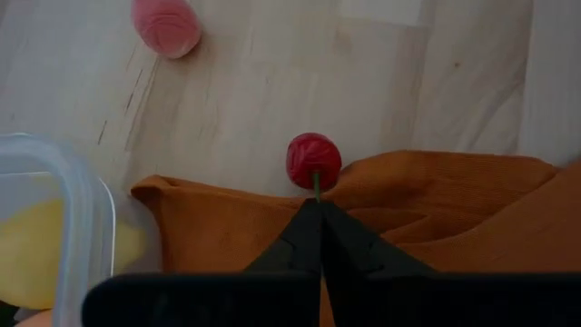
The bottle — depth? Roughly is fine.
I can't spot any bottle.
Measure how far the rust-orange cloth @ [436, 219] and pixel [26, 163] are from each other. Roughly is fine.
approx 143 mm
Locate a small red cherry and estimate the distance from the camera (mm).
[314, 160], 122 mm
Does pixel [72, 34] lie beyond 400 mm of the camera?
No
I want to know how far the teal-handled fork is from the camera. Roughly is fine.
I don't see the teal-handled fork anywhere in the frame.
